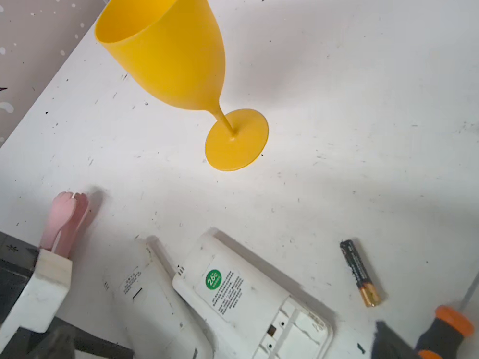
Q: Is the yellow goblet farther from the left or right edge of the photo?
A: Right.
Q: After a vertical flip (top swapped with bottom), which half of the image would the yellow goblet be in, right or left?
A: Left.
